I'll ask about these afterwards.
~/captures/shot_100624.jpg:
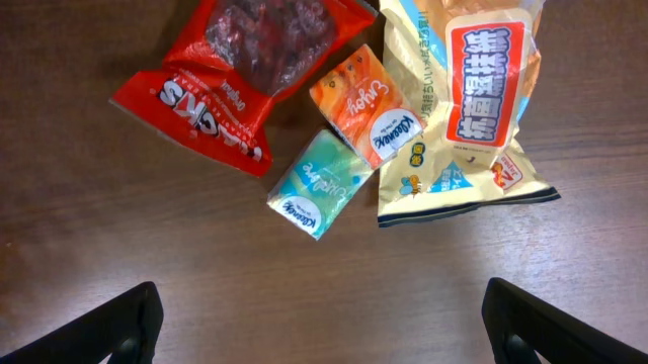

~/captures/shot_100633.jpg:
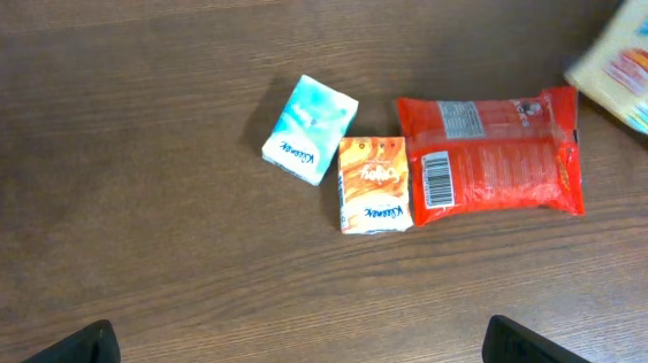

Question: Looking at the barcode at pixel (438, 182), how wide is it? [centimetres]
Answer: The true width of the barcode at pixel (438, 182) is 2.2 cm.

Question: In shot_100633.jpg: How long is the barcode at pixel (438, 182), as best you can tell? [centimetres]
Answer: The true length of the barcode at pixel (438, 182), not its pixel size, is 4.2 cm.

